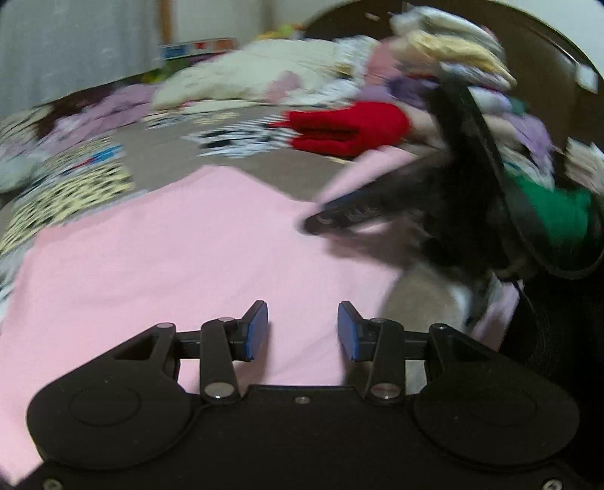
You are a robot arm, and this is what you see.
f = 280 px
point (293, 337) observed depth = 6.8 in
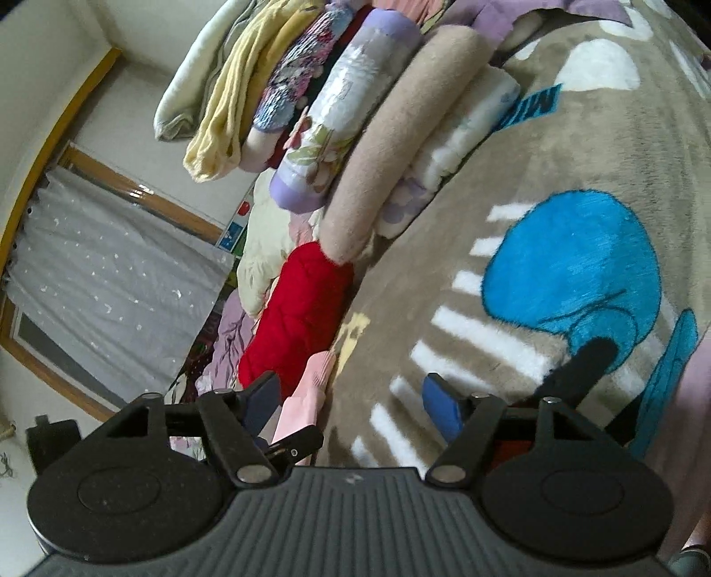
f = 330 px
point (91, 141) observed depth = 57.9 in
